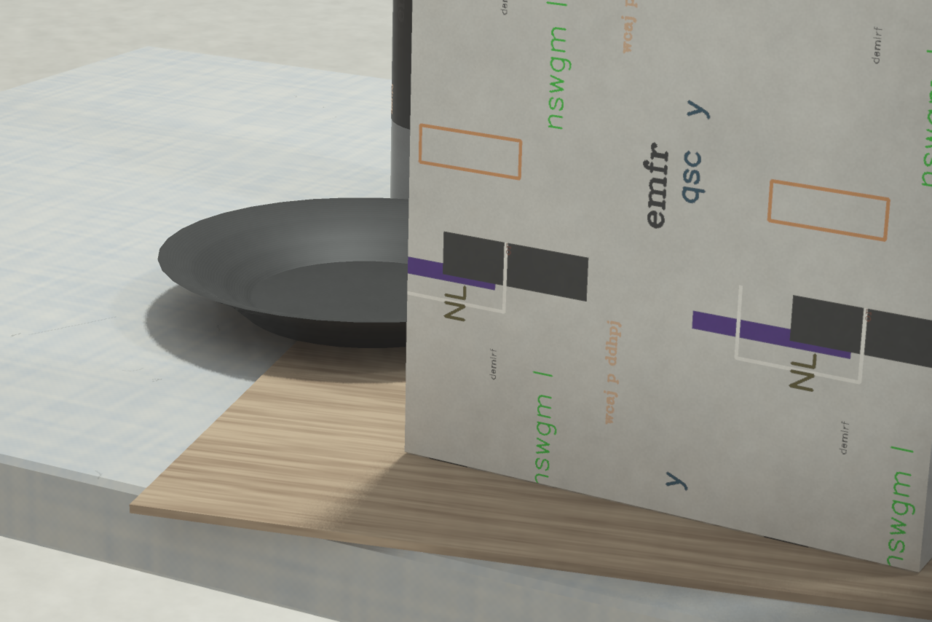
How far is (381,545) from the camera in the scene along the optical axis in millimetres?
630

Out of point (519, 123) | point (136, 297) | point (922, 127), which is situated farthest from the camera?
point (136, 297)

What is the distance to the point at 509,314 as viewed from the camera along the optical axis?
2.153ft

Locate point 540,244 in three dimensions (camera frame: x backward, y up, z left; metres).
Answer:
(-0.645, 0.019, -0.021)

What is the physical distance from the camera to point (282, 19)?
5.064 m

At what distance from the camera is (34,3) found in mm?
5166

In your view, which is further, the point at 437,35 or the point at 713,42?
the point at 437,35

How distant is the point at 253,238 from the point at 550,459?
0.226 metres

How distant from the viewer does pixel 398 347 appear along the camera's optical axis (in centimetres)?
77.8

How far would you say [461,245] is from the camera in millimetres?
658

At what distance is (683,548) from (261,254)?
0.887 feet

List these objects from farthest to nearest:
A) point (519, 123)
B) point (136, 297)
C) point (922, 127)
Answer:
point (136, 297)
point (519, 123)
point (922, 127)

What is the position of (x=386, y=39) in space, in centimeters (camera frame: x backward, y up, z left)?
(-488.4, 58.0, 17.1)

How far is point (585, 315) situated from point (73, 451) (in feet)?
0.540

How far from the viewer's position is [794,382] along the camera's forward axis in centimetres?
61.8

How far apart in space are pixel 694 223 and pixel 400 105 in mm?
305

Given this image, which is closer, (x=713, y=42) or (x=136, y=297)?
(x=713, y=42)

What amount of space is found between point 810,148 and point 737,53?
3.1 cm

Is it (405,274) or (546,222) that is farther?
(405,274)

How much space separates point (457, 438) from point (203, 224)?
0.672 ft

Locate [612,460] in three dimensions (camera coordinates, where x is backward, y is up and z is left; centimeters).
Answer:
(-65.3, -4.3, -4.2)

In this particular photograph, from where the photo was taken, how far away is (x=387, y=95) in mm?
1143

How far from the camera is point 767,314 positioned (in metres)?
0.616
